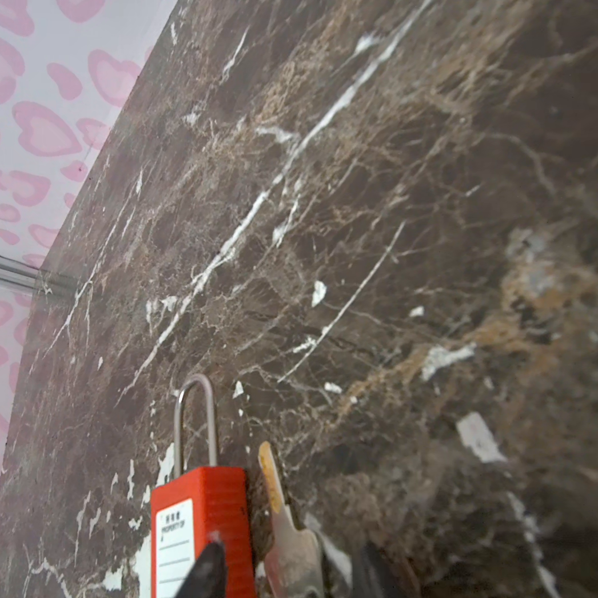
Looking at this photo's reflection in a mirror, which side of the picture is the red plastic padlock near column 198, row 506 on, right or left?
right
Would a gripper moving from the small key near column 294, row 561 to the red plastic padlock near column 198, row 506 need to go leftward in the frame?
yes
